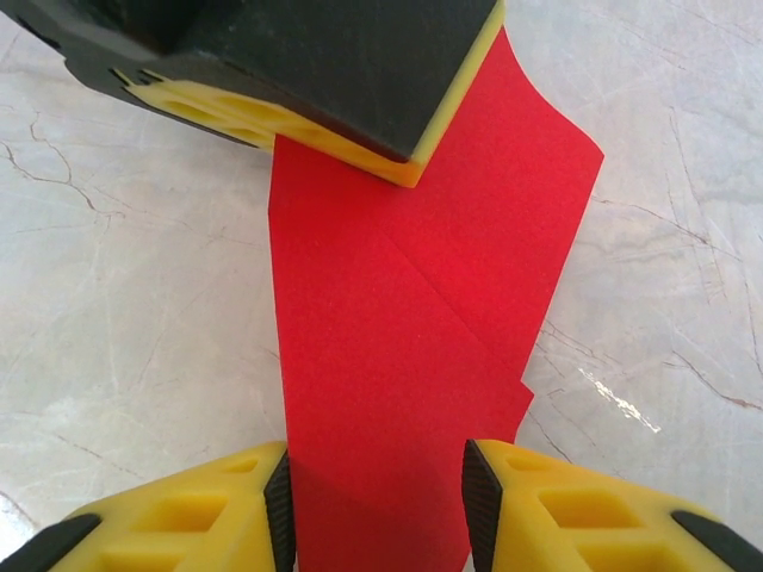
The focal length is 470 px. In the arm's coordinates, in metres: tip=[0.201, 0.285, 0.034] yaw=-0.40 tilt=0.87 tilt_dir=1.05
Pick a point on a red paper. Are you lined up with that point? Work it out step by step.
Red paper: pixel (414, 292)
Going straight down, the gripper lands at: (374, 467)
Offset right in the image ≈ 0.010 m
Offset up in the image ≈ 0.041 m
Image right, in the arm's axes = (cos(yaw), sin(yaw)) = (cos(-0.40), sin(-0.40)) = (0.921, -0.389)
Image up, in the arm's axes = (-sin(yaw), cos(yaw)) = (0.389, 0.921)
Move = offset right × image right + offset up × image up = 0.010 × (0.921, -0.389) + 0.041 × (0.389, 0.921) = (0.025, 0.034) m
Goal = tip + move = (0.201, 0.285) + (0.025, 0.034) = (0.226, 0.319) m
Distance to move = √(0.025² + 0.034²) = 0.042 m
Lined up (within 0.02 m)? 0.042 ≥ 0.02, so no
